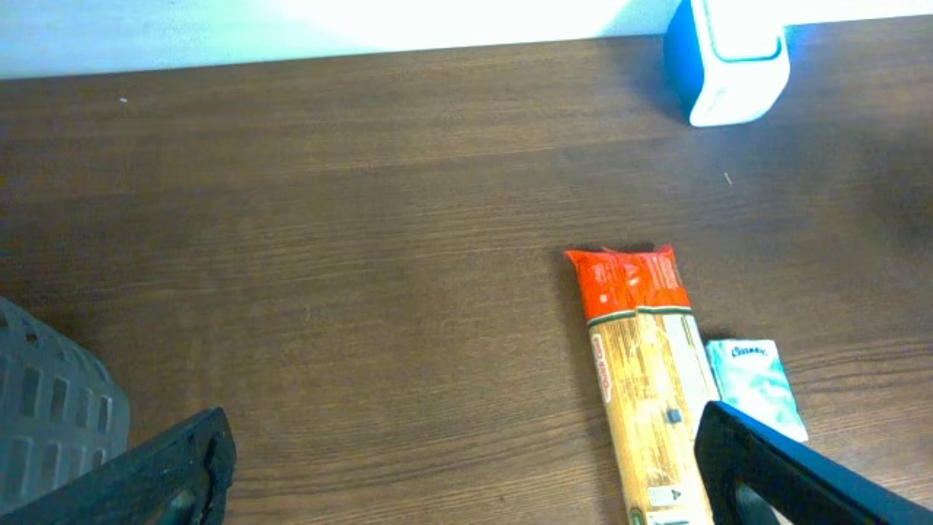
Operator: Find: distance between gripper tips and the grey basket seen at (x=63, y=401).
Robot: about 27.8 centimetres
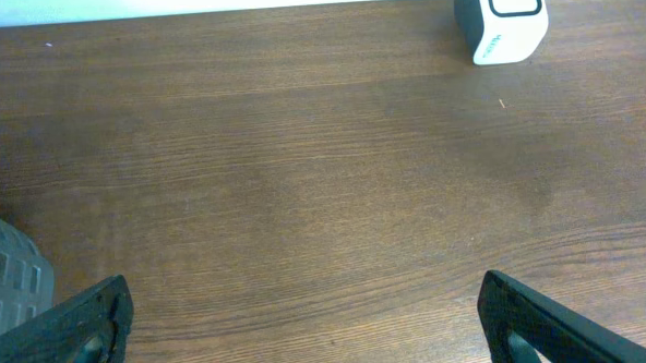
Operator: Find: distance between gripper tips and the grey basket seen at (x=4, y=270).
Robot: about 28.0 centimetres
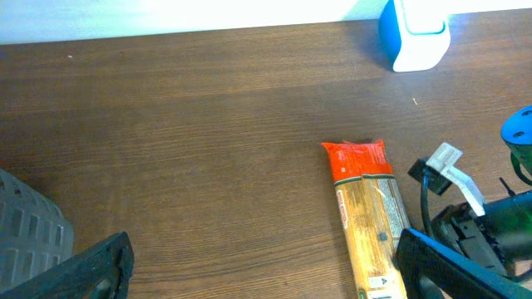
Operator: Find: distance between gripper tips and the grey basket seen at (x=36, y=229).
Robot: about 27.9 centimetres
